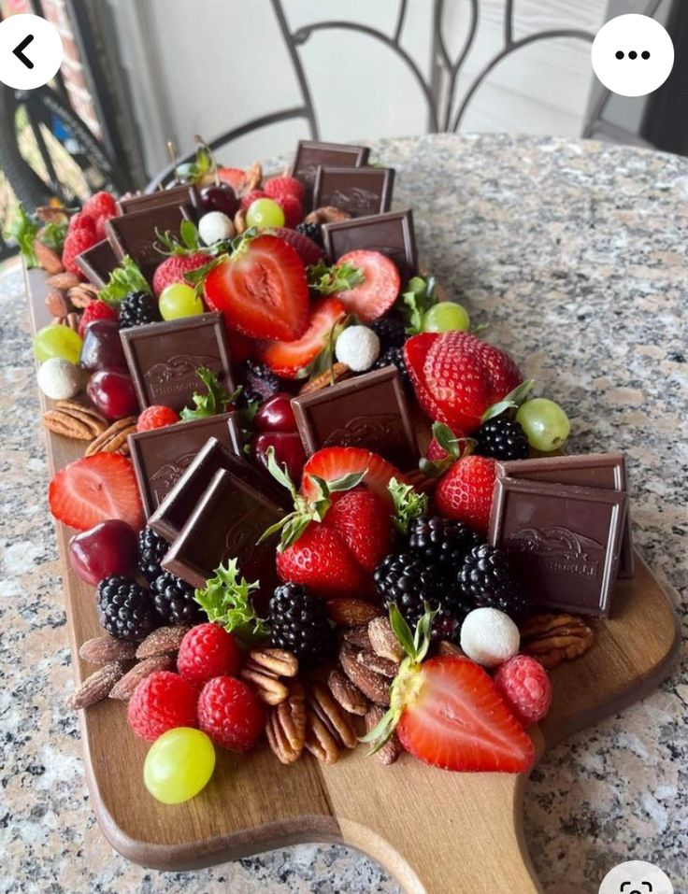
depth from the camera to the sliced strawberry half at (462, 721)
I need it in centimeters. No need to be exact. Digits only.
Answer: 36
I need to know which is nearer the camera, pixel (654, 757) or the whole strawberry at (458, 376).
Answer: pixel (654, 757)
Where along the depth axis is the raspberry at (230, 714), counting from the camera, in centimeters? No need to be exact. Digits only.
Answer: 37
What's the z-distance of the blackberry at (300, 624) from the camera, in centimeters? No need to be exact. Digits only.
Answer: 38
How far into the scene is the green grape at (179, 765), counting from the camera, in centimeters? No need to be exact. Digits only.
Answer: 36
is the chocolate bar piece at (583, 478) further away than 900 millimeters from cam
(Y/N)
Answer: N
